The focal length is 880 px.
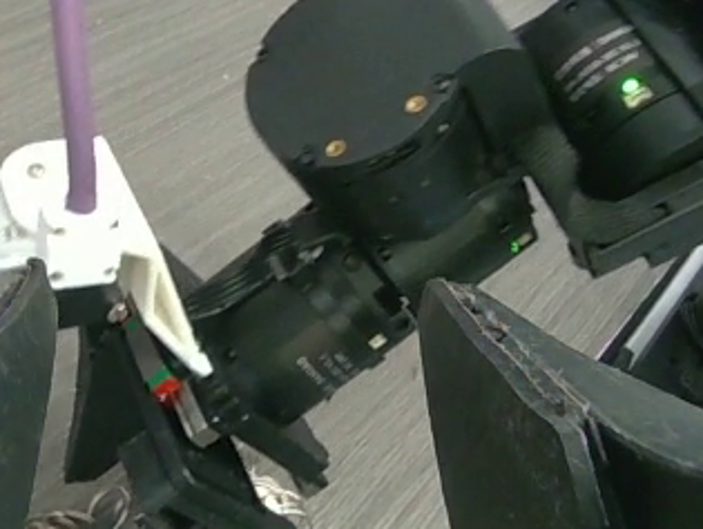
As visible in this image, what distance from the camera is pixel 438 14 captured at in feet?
0.695

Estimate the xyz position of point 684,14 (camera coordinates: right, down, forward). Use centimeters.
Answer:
(9.6, -7.3, 25.9)

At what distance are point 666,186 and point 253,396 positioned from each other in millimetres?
136

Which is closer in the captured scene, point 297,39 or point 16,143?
point 297,39

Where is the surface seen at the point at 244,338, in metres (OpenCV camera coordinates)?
(-0.034, 0.023, 0.276)

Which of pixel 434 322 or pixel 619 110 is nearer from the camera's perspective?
pixel 434 322

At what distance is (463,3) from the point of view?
21.1cm

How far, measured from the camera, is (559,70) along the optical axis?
0.264 meters

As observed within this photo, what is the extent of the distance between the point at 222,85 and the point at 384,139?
0.375m

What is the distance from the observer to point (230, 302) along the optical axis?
0.280m

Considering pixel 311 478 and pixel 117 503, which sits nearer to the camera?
pixel 311 478

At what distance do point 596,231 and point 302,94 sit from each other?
0.319ft

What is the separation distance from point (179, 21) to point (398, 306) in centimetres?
37.1

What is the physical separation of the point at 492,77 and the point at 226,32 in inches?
16.25

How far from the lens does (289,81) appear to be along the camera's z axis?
0.218 m

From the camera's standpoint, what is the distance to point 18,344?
0.120 metres

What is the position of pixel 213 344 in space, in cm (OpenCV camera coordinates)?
(-4.3, 2.5, 27.3)

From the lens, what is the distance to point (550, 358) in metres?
0.107

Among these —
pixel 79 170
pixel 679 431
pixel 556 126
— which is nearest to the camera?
pixel 679 431

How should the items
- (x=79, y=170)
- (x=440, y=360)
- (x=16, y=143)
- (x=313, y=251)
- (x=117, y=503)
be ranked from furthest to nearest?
(x=16, y=143) > (x=117, y=503) > (x=313, y=251) > (x=79, y=170) > (x=440, y=360)

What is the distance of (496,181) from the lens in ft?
0.851

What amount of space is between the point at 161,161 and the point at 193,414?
0.921ft

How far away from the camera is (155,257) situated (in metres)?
0.226
